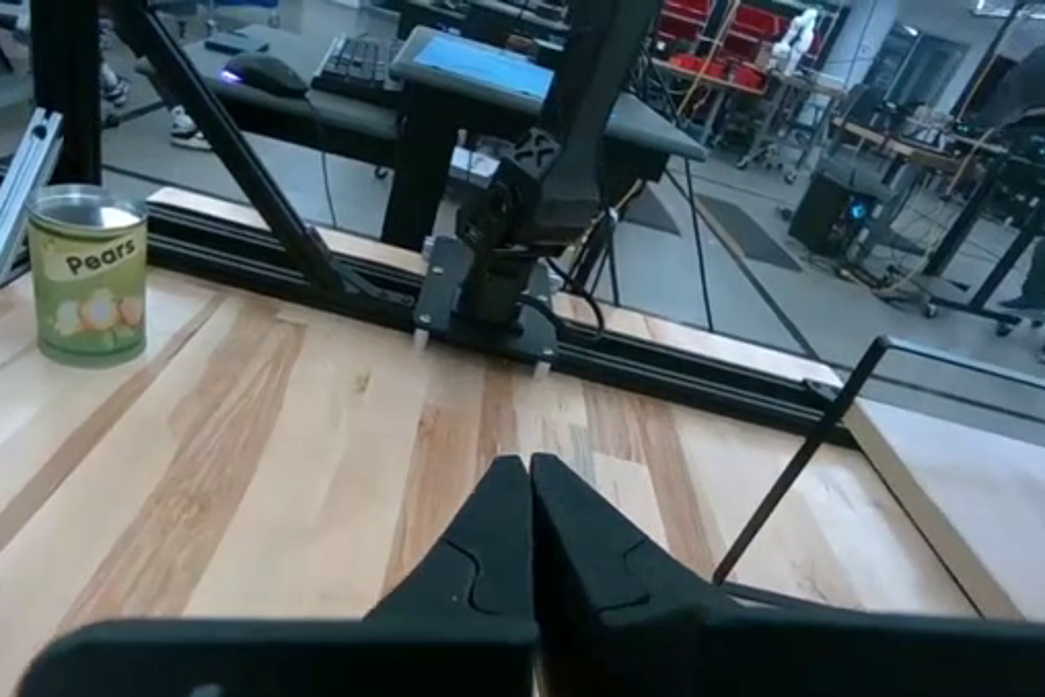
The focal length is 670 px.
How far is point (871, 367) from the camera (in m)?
0.33
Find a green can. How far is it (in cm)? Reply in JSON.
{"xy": [87, 223], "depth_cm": 40.3}
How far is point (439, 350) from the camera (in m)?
0.57
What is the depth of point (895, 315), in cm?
374.8
